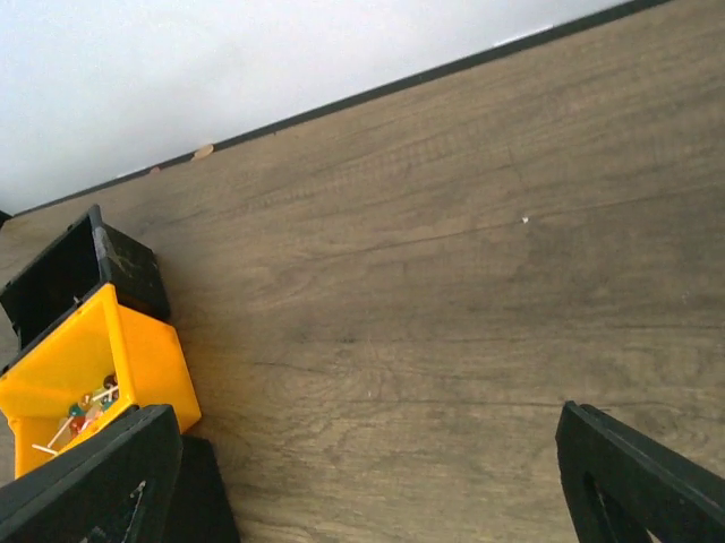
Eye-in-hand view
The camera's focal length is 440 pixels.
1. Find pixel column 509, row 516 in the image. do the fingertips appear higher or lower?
The fingertips are higher in the image.
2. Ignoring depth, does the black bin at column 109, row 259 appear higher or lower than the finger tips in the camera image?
The black bin at column 109, row 259 is higher in the camera image.
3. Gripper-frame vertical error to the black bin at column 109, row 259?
Go 0.082 metres down.
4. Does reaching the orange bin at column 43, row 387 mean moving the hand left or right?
Left.
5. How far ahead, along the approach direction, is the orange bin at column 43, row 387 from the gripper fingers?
The orange bin at column 43, row 387 is 0.232 metres ahead.
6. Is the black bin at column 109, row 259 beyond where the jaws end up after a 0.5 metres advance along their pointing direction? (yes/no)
no
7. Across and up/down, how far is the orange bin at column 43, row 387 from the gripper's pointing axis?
Go 0.286 metres left and 0.186 metres down.
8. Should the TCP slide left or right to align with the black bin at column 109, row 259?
Left, I think.
